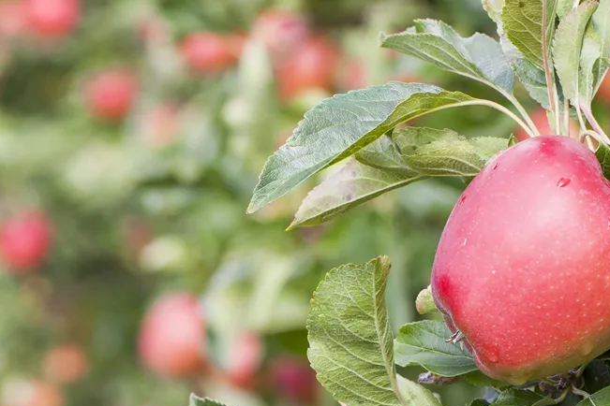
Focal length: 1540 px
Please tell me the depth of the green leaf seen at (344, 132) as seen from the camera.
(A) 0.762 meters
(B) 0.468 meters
B

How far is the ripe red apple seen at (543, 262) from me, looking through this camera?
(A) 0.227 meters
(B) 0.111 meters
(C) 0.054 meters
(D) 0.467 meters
D

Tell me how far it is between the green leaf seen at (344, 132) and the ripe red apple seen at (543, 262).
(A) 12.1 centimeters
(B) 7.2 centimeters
B

